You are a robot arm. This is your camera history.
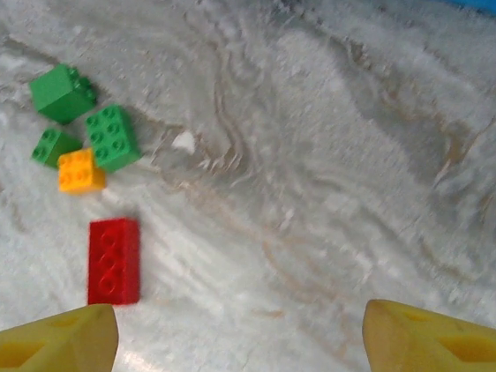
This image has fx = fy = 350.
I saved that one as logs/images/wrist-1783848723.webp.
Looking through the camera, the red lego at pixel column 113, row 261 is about 25.2 cm away.
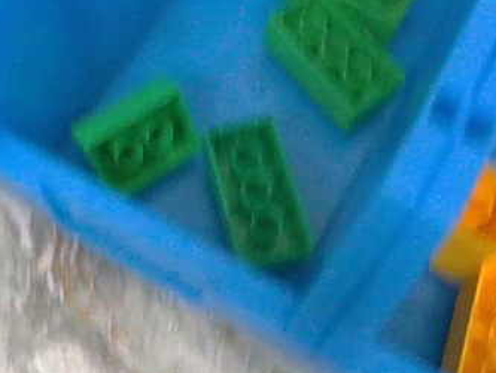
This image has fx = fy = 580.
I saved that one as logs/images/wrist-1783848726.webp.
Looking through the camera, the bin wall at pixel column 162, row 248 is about 20.3 cm away.
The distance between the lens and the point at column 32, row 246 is 25.5 cm.
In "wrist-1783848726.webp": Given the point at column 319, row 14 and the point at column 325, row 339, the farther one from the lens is the point at column 319, row 14.
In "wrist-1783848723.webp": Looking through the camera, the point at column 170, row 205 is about 27.3 cm away.
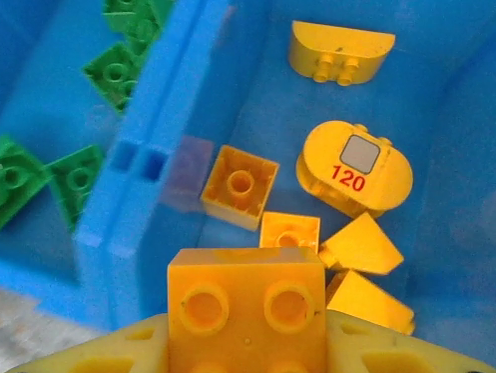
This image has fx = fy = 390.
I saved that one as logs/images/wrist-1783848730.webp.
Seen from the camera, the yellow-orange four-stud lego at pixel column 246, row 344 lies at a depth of 7.7 cm.
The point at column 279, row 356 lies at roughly 7.7 cm from the camera.
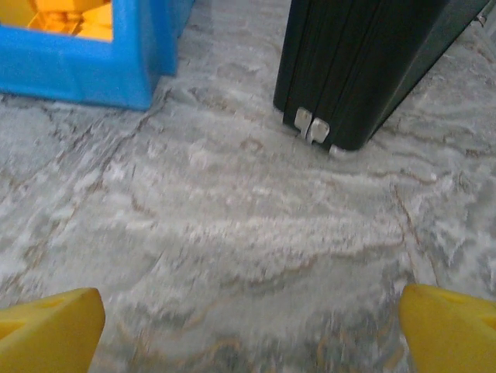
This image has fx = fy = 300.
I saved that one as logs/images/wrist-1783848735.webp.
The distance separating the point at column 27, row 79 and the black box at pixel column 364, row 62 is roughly 18.3 cm.
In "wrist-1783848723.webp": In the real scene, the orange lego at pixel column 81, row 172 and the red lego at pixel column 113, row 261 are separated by 7.8 cm, point to point.
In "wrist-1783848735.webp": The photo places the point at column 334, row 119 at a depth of 16.7 cm.
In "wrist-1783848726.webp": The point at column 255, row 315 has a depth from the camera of 19.7 cm.
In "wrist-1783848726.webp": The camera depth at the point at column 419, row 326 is 25.4 cm.
